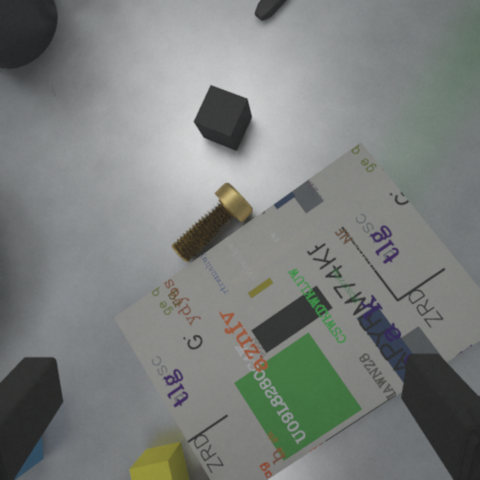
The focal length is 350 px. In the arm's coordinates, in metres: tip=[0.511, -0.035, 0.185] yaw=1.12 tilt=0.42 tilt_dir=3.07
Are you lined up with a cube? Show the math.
Cube: at (160, 464)
Going straight down, the gripper lands at: (265, 322)
Offset right in the image ≈ -0.057 m
Offset up in the image ≈ -0.077 m
Image right, in the arm's axes = (cos(yaw), sin(yaw)) = (cos(1.12), sin(1.12)) = (0.436, 0.900)
Image up, in the arm's axes = (-sin(yaw), cos(yaw)) = (-0.900, 0.436)
Move = offset right × image right + offset up × image up = -0.057 × (0.436, 0.900) + (-0.077) × (-0.900, 0.436) = (0.044, -0.085) m
New position = tip + move = (0.511, -0.035) + (0.044, -0.085) = (0.555, -0.120) m
Distance to move = √(0.044² + (-0.085)²) = 0.096 m
Lined up (within 0.02 m)? 0.096 ≥ 0.02, so no
